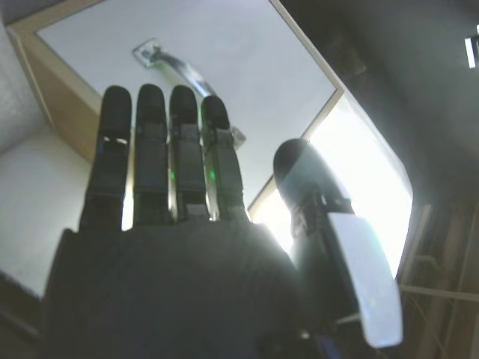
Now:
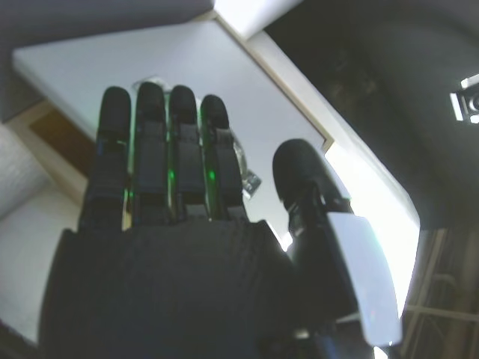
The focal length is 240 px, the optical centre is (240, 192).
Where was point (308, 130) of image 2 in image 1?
[321, 76]
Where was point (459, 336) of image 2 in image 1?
[438, 312]
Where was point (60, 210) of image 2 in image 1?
[58, 155]
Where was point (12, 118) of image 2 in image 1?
[18, 20]
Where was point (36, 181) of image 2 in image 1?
[33, 118]
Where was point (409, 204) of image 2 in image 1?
[404, 174]
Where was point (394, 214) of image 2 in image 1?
[390, 182]
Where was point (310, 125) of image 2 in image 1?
[322, 71]
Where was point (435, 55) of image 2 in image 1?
[437, 24]
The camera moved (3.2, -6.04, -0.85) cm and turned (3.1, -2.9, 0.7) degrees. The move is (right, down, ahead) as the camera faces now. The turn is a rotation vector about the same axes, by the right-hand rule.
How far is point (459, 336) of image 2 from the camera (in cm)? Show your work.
In image 1: (438, 312)
Lens distortion: too large to triangulate
Depth ≈ 172.5 cm
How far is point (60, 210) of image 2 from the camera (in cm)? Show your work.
In image 1: (58, 155)
Lens distortion: too large to triangulate
Depth ≈ 35.7 cm
